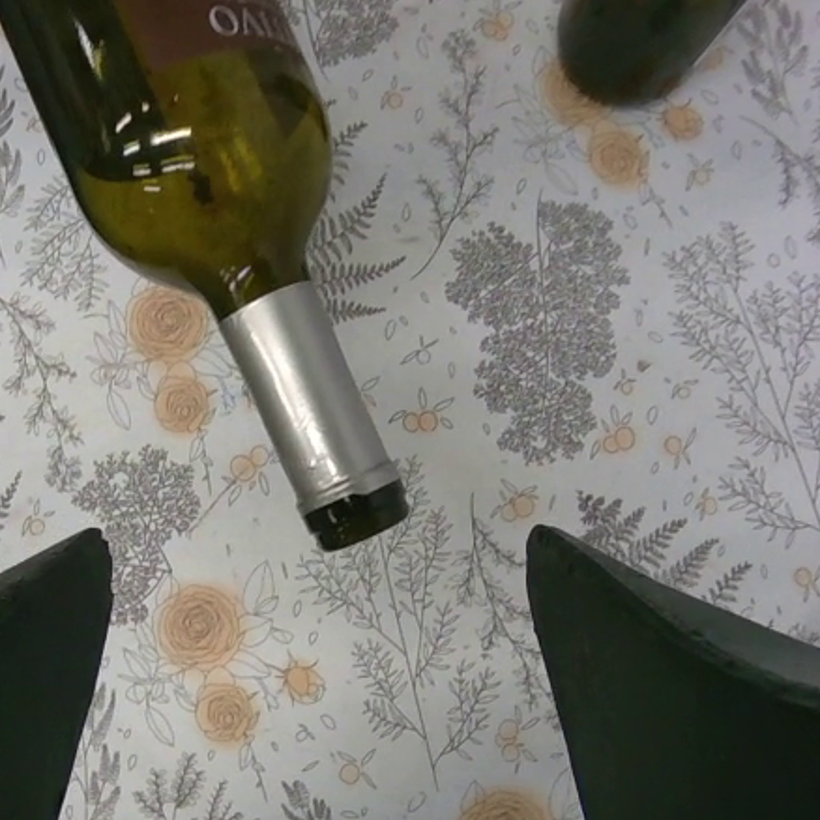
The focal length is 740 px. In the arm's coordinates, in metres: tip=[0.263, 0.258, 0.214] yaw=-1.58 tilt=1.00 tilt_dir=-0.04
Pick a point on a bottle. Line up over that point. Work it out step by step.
Bottle: at (180, 109)
Going straight down, the gripper lands at: (307, 548)
Gap right in the picture ≈ -0.030 m
Gap up in the picture ≈ 0.103 m
Picture right, in the arm's axes = (cos(yaw), sin(yaw)) = (cos(-1.58), sin(-1.58)) = (-0.009, -1.000)
Picture up, in the arm's axes = (-sin(yaw), cos(yaw)) = (1.000, -0.009)
Move = gap right × picture right + gap up × picture up = -0.030 × (-0.009, -1.000) + 0.103 × (1.000, -0.009) = (0.103, 0.029) m
New position = tip + move = (0.263, 0.258) + (0.103, 0.029) = (0.366, 0.287) m
Distance to move = √(0.103² + 0.029²) = 0.107 m
Lined up already (within 0.02 m)? 0.107 ≥ 0.02, so no
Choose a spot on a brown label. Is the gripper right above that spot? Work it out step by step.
Brown label: at (173, 29)
Going straight down, the gripper lands at: (307, 548)
Gap right in the picture ≈ -0.032 m
Gap up in the picture ≈ 0.121 m
Picture right, in the arm's axes = (cos(yaw), sin(yaw)) = (cos(-1.58), sin(-1.58)) = (-0.009, -1.000)
Picture up, in the arm's axes = (-sin(yaw), cos(yaw)) = (1.000, -0.009)
Move = gap right × picture right + gap up × picture up = -0.032 × (-0.009, -1.000) + 0.121 × (1.000, -0.009) = (0.121, 0.031) m
New position = tip + move = (0.263, 0.258) + (0.121, 0.031) = (0.384, 0.289) m
Distance to move = √(0.121² + 0.031²) = 0.125 m
Lined up (within 0.02 m)? 0.125 ≥ 0.02, so no
